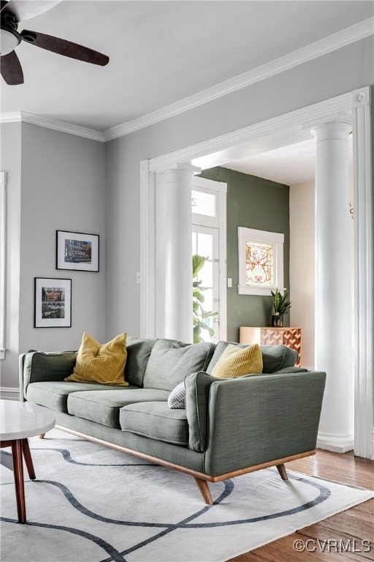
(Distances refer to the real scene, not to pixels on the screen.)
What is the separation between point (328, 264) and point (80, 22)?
249cm

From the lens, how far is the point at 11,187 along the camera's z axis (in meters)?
5.63

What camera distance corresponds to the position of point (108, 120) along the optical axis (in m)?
5.80

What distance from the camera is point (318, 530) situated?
248cm

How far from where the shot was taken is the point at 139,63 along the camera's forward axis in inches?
174

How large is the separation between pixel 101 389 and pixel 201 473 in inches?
58.7

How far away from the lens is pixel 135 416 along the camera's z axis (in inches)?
125

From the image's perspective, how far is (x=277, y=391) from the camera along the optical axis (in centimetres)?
295

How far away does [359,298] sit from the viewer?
3.83m

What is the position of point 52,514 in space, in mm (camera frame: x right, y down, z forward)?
(-653, 1133, 2637)

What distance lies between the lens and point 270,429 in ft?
9.62

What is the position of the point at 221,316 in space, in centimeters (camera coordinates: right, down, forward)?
(47, 48, 728)

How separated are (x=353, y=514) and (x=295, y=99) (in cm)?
306

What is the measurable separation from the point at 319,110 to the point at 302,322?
4.44 metres

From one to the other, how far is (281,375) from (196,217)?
427 centimetres

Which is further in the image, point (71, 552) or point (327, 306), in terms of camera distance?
point (327, 306)

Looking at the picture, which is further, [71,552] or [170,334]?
[170,334]

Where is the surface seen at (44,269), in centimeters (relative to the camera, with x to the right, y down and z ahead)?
(-151, -12, 571)

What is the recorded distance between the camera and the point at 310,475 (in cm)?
332

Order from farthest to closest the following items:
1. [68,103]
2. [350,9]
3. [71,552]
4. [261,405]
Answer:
[68,103], [350,9], [261,405], [71,552]

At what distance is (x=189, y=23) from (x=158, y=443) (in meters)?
2.83

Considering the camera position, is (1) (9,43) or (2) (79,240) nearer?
(1) (9,43)

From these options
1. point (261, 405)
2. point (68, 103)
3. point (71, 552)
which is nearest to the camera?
point (71, 552)
